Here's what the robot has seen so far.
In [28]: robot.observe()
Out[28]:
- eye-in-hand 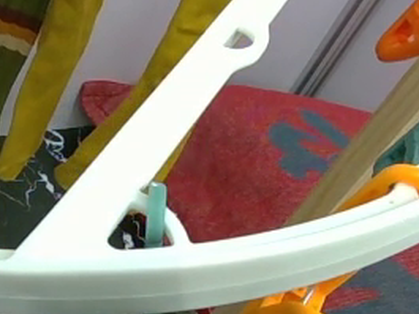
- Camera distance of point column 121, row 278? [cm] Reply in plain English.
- Seen from the camera, point column 121, row 278 lies at a depth of 10.6 cm.
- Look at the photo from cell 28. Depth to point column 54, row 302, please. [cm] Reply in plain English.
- From where the picture was taken, point column 54, row 302 is about 10.5 cm away.
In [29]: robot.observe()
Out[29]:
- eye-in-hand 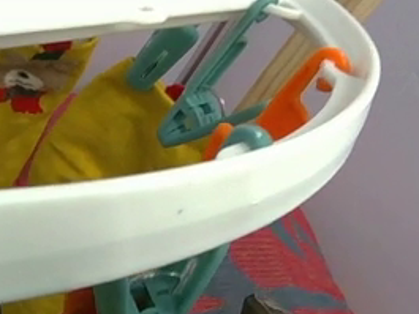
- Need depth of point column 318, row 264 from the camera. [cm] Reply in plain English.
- The estimated depth of point column 318, row 264 from the camera is 71.9 cm.
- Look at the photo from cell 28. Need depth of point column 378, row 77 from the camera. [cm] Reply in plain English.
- The distance between the lens and point column 378, row 77 is 92.2 cm.
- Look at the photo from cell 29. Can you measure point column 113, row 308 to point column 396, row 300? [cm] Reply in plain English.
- Point column 113, row 308 and point column 396, row 300 sit about 71.8 cm from each other.
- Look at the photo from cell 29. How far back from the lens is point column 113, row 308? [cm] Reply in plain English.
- Relative to the camera, point column 113, row 308 sits at a depth of 13.9 cm.
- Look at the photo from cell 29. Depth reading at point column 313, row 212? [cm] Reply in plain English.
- The camera sees point column 313, row 212 at a depth of 86.7 cm.
